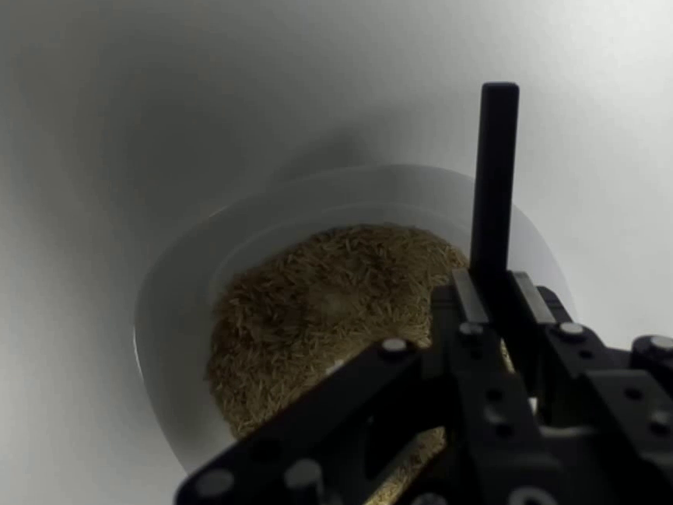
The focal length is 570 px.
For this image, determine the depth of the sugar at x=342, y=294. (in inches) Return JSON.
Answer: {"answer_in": 11.8}
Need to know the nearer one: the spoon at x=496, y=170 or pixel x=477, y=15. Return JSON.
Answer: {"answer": "spoon at x=496, y=170"}
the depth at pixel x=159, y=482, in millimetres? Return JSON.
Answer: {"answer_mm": 358}
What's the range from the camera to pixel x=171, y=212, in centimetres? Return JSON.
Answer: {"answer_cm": 30.1}
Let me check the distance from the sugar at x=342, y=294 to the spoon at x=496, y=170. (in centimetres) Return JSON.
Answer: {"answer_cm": 15.6}
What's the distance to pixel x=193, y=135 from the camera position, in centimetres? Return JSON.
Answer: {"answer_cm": 28.7}
